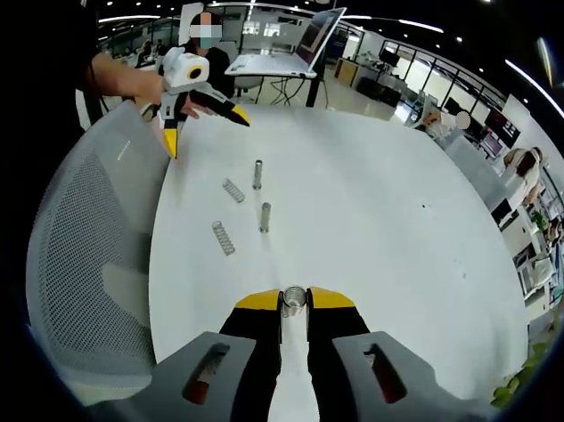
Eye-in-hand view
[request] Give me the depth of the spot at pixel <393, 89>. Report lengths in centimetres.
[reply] ~348 cm
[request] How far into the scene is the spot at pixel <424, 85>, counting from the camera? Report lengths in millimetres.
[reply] ~3088 mm
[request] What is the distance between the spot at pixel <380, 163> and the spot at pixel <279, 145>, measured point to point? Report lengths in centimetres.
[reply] ~29 cm
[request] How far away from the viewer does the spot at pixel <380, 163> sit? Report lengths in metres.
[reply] ~0.48 m
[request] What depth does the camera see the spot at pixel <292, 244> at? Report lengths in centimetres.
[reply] ~28 cm
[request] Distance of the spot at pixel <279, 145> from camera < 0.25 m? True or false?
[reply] false
